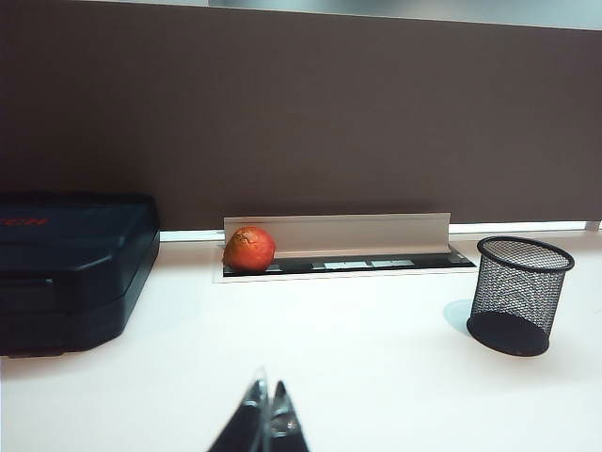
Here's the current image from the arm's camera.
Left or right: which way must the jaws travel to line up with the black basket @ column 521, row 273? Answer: Right
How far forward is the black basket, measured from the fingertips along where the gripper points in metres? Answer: 0.275 m
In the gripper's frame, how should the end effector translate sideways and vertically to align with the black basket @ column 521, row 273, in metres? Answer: 0.209 m right, 0.158 m down
